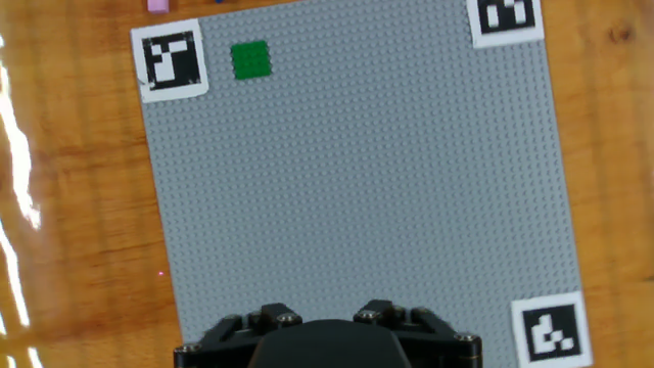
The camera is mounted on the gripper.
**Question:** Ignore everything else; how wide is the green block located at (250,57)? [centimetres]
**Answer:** Looks like 3.5 centimetres.

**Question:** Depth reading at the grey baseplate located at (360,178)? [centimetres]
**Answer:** It's about 43.8 centimetres away.

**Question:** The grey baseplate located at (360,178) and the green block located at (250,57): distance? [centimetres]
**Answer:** About 15.4 centimetres.

